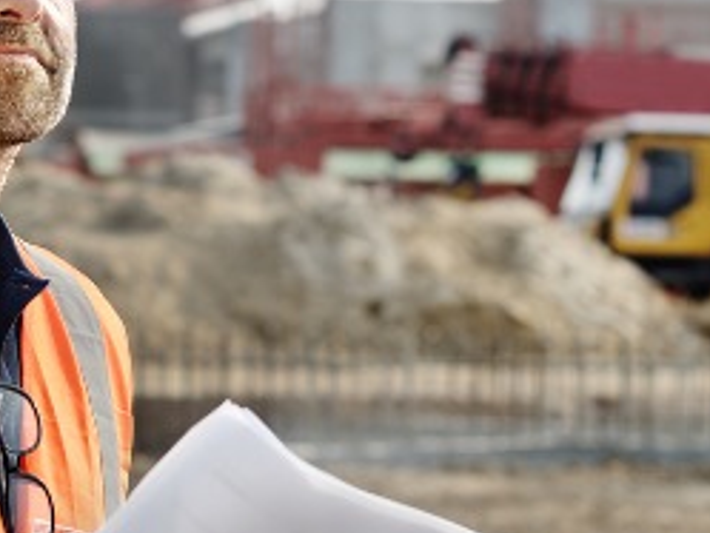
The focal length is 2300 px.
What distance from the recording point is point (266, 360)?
1671 centimetres

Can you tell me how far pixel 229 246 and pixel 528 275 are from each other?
111 inches

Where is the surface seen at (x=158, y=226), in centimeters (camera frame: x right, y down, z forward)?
(-191, -39, 2229)

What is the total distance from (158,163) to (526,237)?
5.97 metres

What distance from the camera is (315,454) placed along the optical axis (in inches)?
544

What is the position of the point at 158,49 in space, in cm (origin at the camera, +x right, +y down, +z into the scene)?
(-403, -444, 4695)

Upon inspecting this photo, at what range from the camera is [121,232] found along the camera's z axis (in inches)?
893

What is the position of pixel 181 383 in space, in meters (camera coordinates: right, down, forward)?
(-1.30, 0.87, 17.19)

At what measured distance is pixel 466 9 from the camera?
4398 centimetres

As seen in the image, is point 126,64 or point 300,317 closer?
point 300,317

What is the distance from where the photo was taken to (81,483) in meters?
1.78

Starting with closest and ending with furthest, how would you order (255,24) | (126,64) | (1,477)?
(1,477) → (255,24) → (126,64)

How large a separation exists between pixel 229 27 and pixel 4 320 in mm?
46358

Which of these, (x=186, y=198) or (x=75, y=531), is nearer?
(x=75, y=531)

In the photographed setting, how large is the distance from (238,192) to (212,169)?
1.05 metres

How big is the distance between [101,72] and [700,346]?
27168 millimetres

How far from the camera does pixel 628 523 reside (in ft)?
39.9

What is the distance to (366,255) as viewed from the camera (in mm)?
21297

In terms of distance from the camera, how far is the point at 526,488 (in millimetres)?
13202

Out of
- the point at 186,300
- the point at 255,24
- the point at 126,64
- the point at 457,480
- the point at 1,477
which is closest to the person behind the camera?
the point at 1,477

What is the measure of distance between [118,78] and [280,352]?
27.9m

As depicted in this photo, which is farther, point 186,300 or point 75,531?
point 186,300

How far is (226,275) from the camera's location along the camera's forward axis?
21228 mm
